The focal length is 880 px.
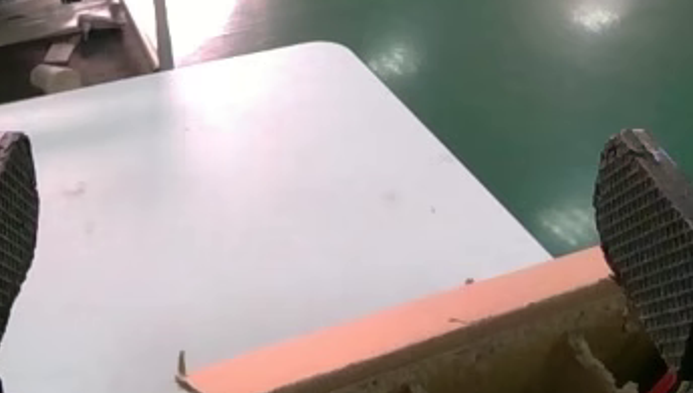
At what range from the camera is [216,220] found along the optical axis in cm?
94.2

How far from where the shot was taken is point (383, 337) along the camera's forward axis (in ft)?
1.523

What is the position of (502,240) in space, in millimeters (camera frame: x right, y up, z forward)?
(157, -43, 935)

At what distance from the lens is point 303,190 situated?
98.8 cm

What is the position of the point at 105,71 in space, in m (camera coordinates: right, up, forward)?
(-0.484, 0.250, 1.713)

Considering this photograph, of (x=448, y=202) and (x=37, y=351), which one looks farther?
(x=448, y=202)

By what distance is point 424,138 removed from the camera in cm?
107.4

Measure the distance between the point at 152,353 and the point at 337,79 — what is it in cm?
49.7

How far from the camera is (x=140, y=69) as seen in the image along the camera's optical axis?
1.726m

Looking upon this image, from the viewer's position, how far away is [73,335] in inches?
31.73

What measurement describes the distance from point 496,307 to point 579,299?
0.047 metres

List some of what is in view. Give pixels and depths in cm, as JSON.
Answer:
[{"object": "white table", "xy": [240, 200], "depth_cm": 96.7}]

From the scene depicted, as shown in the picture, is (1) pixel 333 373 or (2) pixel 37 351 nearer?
(1) pixel 333 373

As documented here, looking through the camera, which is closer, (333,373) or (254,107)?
(333,373)

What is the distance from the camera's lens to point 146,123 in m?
1.070

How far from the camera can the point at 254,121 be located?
1.085 metres

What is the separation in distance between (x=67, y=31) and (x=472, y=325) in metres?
1.571

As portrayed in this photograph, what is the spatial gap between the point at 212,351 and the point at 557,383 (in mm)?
388
